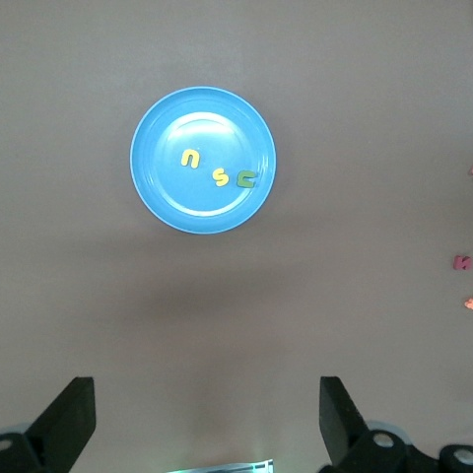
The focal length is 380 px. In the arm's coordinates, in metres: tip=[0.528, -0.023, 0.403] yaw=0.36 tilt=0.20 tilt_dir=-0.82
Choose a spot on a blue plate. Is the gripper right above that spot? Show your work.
Blue plate: pixel (202, 147)
Where the gripper would land: (203, 210)
Error right in the image ≈ 0.001 m
Error up in the image ≈ 0.088 m
Image right, in the arm's axes = (cos(yaw), sin(yaw)) = (cos(0.36), sin(0.36)) = (0.936, 0.352)
Image up, in the arm's axes = (-sin(yaw), cos(yaw)) = (-0.352, 0.936)
Move = error right × image right + error up × image up = 0.001 × (0.936, 0.352) + 0.088 × (-0.352, 0.936) = (-0.030, 0.083) m
New position = tip + move = (0.528, -0.023) + (-0.030, 0.083) = (0.498, 0.060) m
Length of the move = √((-0.030)² + 0.083²) = 0.088 m
Lined up (within 0.02 m)? 0.088 ≥ 0.02, so no
